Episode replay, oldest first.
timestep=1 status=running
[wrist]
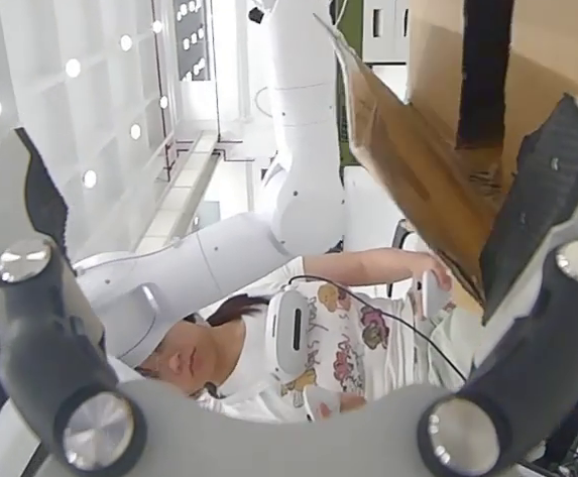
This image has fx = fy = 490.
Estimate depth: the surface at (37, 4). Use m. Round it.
5.26
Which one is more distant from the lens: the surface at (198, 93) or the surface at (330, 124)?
surface at (198, 93)
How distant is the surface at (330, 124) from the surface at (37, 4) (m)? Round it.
6.21
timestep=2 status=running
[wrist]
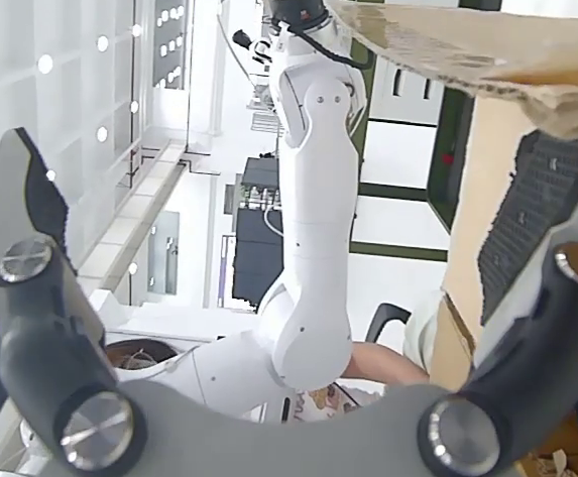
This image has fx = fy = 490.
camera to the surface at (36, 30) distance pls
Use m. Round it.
5.46
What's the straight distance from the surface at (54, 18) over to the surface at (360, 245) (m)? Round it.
6.32
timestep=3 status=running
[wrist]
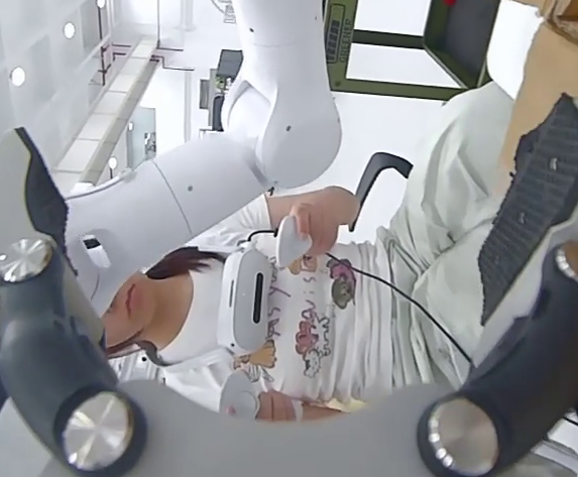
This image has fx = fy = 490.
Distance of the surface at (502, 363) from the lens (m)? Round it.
0.07
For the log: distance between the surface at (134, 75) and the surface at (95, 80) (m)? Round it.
0.66
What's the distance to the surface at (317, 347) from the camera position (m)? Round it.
0.82
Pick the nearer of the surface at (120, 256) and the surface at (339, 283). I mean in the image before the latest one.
surface at (339, 283)
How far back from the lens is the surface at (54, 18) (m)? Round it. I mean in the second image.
5.72
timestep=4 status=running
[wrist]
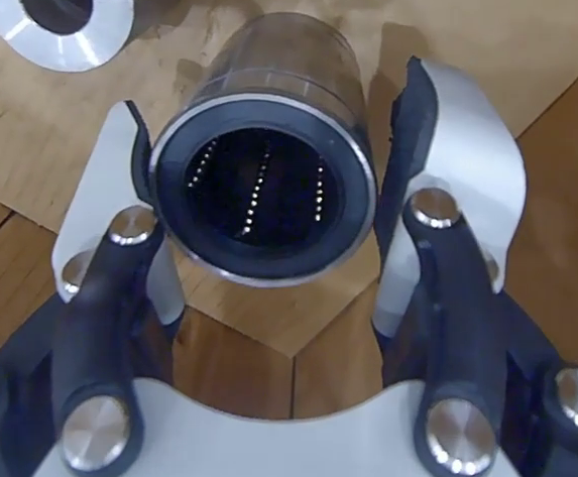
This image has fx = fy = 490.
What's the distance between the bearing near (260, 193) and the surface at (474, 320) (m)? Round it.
0.06
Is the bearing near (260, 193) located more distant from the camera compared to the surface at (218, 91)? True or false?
True
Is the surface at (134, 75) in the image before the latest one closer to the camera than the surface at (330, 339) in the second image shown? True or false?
False
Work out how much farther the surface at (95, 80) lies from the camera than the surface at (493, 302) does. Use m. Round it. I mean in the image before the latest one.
6.82
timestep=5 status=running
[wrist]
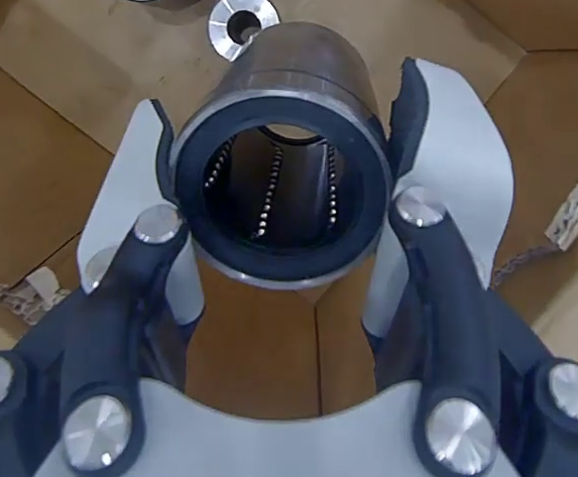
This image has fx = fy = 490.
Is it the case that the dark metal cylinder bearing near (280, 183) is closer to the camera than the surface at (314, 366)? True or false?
True
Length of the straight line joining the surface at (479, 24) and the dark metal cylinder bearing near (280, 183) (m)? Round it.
0.22
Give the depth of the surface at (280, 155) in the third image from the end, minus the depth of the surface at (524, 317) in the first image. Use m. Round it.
0.37
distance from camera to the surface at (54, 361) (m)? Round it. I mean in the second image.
0.07
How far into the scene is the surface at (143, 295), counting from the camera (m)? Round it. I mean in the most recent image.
0.09
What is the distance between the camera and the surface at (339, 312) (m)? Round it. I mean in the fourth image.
0.23
